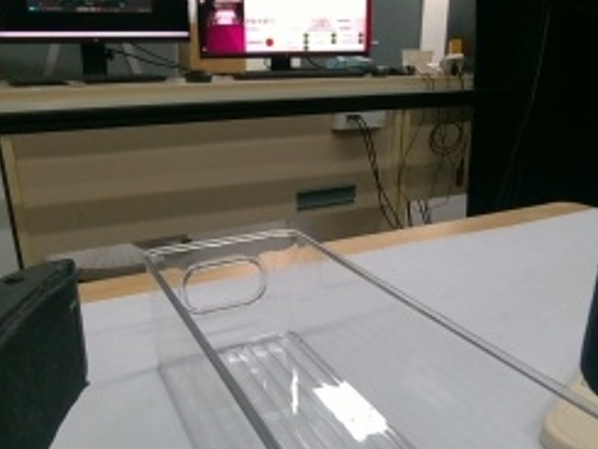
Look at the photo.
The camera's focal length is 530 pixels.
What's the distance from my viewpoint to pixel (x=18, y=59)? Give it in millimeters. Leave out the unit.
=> 1894
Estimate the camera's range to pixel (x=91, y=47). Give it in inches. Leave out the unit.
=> 68.9
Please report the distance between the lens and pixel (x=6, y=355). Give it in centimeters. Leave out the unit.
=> 6.5
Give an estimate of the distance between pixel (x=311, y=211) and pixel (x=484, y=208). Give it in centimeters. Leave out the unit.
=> 53.8
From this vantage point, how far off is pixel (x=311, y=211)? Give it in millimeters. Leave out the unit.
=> 1733
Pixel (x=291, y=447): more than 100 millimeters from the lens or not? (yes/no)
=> Yes.
